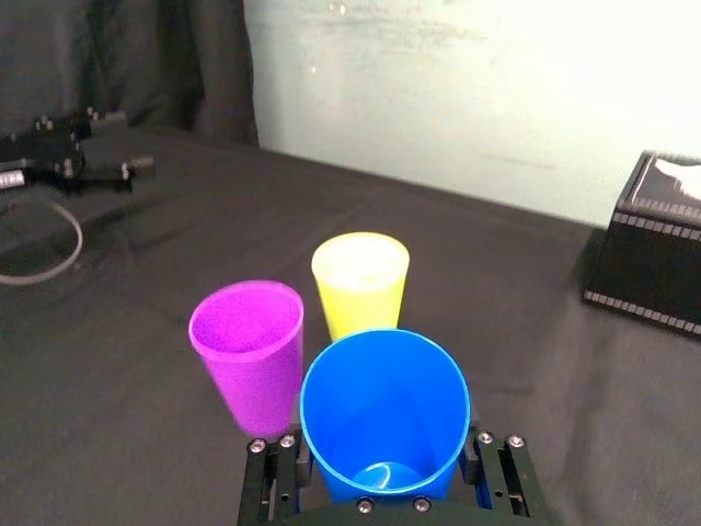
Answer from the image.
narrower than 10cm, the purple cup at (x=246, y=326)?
yes
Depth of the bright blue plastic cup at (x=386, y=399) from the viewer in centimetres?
about 18.2cm
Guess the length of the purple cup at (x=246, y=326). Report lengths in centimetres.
about 9.3cm
